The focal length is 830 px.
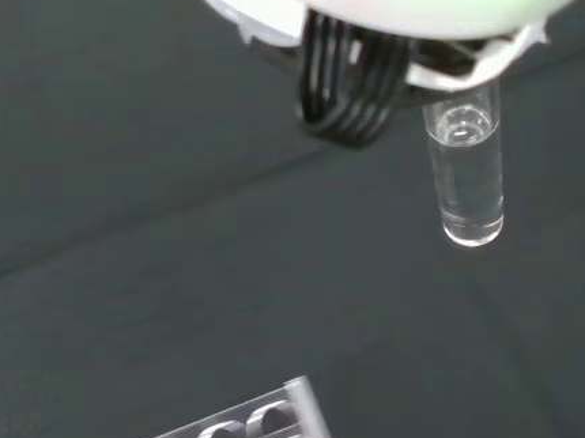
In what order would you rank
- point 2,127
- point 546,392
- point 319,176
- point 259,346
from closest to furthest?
point 546,392 → point 259,346 → point 319,176 → point 2,127

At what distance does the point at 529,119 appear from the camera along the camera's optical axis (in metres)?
0.530

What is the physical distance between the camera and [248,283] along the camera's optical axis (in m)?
0.487

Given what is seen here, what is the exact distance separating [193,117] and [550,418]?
320 millimetres

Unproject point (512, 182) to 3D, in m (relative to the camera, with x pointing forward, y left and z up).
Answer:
(0.499, -0.132, 0.022)

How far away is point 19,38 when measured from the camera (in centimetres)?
68.6

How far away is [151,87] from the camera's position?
2.029 feet

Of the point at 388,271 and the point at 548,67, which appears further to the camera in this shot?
the point at 548,67

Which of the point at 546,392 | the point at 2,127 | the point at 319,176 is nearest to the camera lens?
the point at 546,392

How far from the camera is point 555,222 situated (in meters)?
0.474

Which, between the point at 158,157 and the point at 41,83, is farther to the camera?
the point at 41,83

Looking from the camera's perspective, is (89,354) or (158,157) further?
(158,157)

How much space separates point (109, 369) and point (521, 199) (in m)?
0.258

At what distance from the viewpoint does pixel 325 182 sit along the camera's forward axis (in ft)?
1.728

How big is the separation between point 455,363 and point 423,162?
146mm

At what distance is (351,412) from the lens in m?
0.421

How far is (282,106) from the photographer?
22.81 inches

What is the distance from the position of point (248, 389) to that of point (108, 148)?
0.225m

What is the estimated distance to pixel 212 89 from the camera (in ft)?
1.983

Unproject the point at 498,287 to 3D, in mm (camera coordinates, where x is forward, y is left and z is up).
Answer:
(452, -114, -38)

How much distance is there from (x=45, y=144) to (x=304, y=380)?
27.8 centimetres

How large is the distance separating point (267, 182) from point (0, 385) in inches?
7.82

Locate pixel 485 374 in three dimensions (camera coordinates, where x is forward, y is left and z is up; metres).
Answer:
(0.420, -0.099, -0.080)
